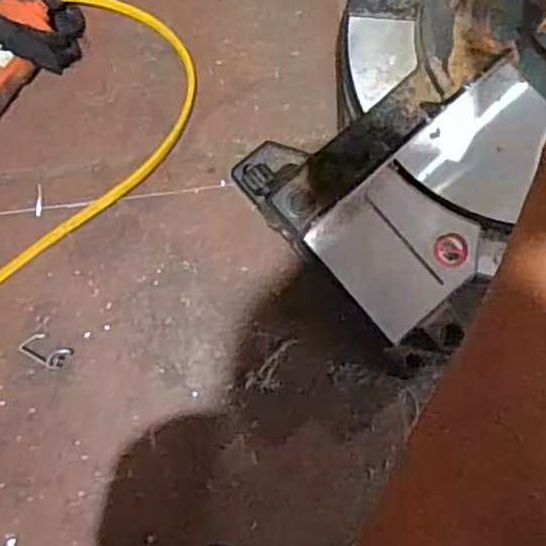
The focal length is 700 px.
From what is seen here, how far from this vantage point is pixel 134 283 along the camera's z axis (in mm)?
592

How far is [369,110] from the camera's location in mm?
514

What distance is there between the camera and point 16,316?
1.936 feet

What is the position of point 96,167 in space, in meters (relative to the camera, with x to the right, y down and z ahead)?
(-0.155, -0.094, 0.605)

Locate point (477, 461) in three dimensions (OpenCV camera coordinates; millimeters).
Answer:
(74, 66, 267)

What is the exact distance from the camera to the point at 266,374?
59.5 centimetres

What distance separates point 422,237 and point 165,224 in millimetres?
216

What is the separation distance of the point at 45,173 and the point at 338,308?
0.909ft

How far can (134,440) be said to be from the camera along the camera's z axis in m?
0.590

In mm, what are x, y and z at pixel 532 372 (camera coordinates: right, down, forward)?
(94, 34, 262)

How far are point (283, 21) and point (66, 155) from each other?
0.227m

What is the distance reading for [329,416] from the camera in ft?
1.940

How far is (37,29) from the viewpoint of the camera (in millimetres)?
572

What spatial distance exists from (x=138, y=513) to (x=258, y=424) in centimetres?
11.6

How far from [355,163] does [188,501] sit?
29.8cm

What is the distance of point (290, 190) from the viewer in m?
0.501

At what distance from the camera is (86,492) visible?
1.931ft

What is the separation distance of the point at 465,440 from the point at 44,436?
0.417m
